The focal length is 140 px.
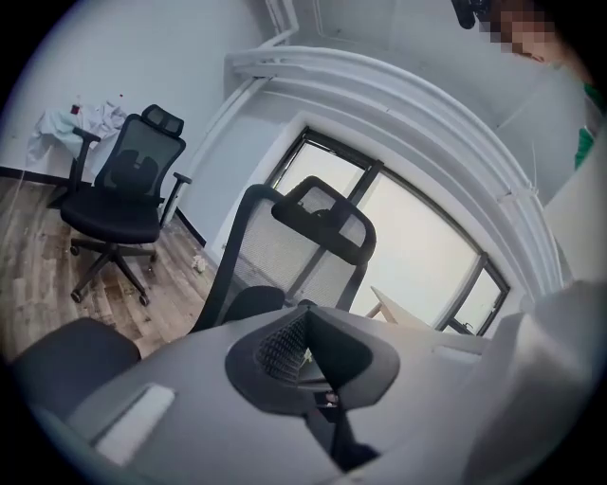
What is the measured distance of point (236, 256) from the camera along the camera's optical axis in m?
0.343

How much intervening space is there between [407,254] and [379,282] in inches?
15.93

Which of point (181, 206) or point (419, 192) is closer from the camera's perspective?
point (419, 192)

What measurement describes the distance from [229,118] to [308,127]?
877 mm

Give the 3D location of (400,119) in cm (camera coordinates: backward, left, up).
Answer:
(-84.5, -78.6, 98.1)

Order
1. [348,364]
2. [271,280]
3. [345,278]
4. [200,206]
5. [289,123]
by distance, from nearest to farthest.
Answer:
[348,364]
[271,280]
[345,278]
[289,123]
[200,206]

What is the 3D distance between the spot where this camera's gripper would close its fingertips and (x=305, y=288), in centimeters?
32.8

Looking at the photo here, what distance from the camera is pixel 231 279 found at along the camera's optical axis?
0.325 m

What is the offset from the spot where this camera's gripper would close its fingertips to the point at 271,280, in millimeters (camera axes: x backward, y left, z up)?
(-266, 100, -63)

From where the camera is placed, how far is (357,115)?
3.388 feet

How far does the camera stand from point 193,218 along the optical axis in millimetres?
1421

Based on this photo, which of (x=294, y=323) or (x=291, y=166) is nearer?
(x=294, y=323)

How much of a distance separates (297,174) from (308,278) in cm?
137.1

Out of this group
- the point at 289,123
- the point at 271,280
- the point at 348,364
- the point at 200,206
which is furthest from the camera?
the point at 200,206

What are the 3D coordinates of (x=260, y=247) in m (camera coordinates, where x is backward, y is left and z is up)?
(-0.378, 0.122, -0.025)

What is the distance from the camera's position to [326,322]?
7.7 centimetres

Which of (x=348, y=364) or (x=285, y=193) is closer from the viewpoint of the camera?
(x=348, y=364)

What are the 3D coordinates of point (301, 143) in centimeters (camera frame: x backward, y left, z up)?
(-143.6, 4.7, 106.7)

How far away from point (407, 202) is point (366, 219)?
47.36 inches

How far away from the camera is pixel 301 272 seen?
42.4cm

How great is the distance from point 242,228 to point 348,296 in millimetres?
425

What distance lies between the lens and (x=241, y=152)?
4.192 ft

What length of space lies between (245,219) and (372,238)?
393 millimetres

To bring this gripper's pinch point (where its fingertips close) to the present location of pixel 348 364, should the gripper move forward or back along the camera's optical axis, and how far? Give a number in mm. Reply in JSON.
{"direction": "back", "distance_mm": 50}

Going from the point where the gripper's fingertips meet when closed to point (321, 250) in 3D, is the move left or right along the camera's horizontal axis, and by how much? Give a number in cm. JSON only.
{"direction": "right", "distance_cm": 4.4}

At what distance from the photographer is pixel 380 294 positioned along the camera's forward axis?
0.922m

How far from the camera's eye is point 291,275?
0.409 metres
